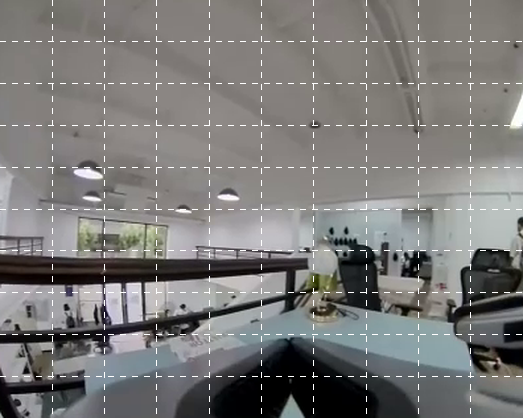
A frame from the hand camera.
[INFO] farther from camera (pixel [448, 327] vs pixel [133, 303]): Pixel [133, 303]
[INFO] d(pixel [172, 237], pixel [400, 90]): 21.2 feet
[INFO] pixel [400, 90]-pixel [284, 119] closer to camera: Pixel [400, 90]
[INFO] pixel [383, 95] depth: 8.9 feet
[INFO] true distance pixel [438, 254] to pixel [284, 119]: 14.3 feet
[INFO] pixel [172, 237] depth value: 19.4 feet
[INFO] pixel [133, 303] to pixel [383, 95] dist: 27.5 feet
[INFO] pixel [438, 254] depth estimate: 10.7 feet
